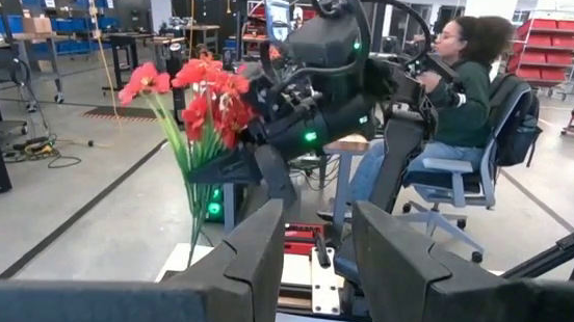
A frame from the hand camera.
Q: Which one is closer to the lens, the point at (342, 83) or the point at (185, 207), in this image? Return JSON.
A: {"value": "point at (342, 83)"}
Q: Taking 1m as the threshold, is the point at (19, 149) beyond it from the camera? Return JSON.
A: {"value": true}
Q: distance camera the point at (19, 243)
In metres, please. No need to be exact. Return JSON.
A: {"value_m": 2.1}
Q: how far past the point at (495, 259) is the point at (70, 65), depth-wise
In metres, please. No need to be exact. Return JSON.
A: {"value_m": 3.6}
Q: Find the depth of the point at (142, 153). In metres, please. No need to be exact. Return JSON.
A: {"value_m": 3.4}
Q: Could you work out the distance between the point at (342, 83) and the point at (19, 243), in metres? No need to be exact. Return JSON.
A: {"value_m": 2.5}
